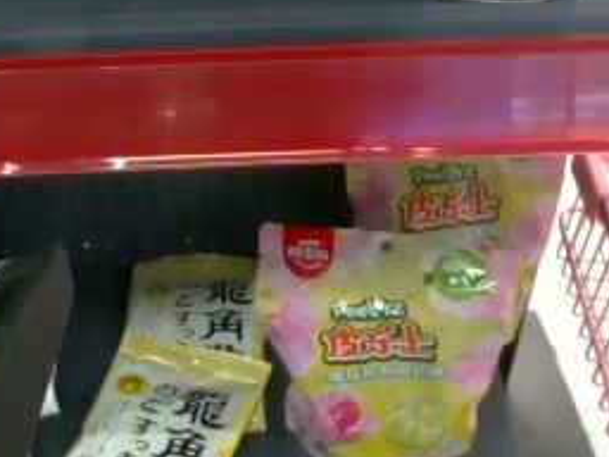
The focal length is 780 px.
Which of the point at 79,46 or the point at 262,201 is the shorter distance from the camera? Answer: the point at 79,46
Let me check the distance from the point at 243,17 to the point at 462,17. In inches, please. Answer: 2.9 inches
What's the distance between the point at 262,201 and the point at 79,46 in inches? Answer: 17.6 inches
Please compute the straight-line distance between the point at 55,84 and the point at 298,191. In inches, please. Answer: 17.4 inches
camera to the point at 55,84 longer than camera to the point at 298,191? Answer yes or no. Answer: no
